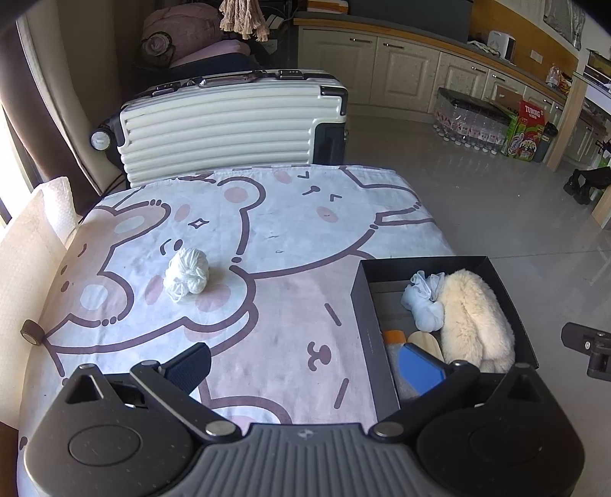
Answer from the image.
- depth to the black box at column 363, row 306: 326 mm
- further back: the cream plush toy at column 474, row 317 or the white balled sock at column 187, row 277: The white balled sock
- more distant of the orange-capped bottle at column 395, row 338 / the cream ribbed suitcase at column 229, row 122: The cream ribbed suitcase
- the point at column 146, row 396 compared to the point at column 269, row 140, nearer: The point at column 146, row 396
- Euclidean distance the black box at column 363, row 306 to the cream plush toy at column 474, row 317: 136 mm
- farther target (the point at column 334, row 290, the point at column 403, row 117): The point at column 403, row 117
